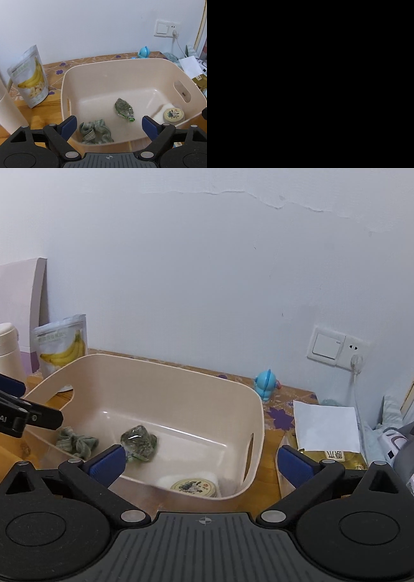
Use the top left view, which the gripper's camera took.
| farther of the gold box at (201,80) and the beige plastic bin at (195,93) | gold box |
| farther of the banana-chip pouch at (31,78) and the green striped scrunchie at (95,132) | banana-chip pouch |
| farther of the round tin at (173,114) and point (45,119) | point (45,119) |
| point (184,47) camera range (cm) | 68.9 |
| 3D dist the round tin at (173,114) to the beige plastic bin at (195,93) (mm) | 76 |
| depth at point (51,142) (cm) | 7.2 |
